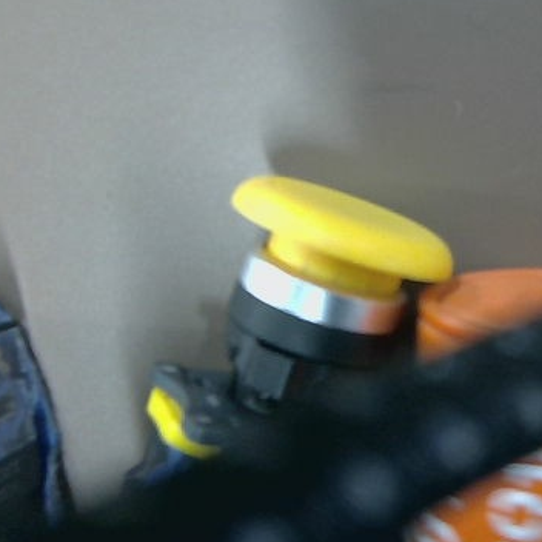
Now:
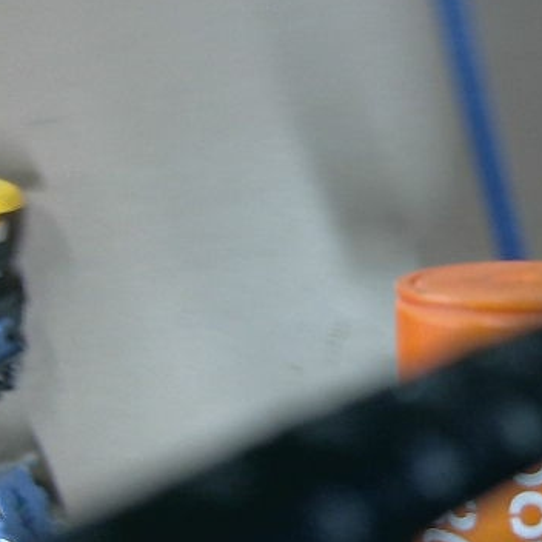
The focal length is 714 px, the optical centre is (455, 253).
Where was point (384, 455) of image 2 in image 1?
moved
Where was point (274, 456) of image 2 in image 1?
on the gripper
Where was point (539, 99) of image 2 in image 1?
out of view
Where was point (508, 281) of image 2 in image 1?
moved
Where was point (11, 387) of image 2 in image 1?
hidden
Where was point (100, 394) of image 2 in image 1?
out of view
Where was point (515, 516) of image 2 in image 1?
moved
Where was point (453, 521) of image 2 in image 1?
moved
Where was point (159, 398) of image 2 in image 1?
out of view
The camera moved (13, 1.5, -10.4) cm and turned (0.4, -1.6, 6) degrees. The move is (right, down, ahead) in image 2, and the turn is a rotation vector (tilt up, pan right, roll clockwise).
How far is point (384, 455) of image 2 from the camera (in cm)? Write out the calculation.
In image 1: it moved, so can't triangulate
Depth ≈ 12.1 cm
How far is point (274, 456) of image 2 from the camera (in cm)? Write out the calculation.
In image 1: it moves with the camera, so can't triangulate
Depth ≈ 12.4 cm
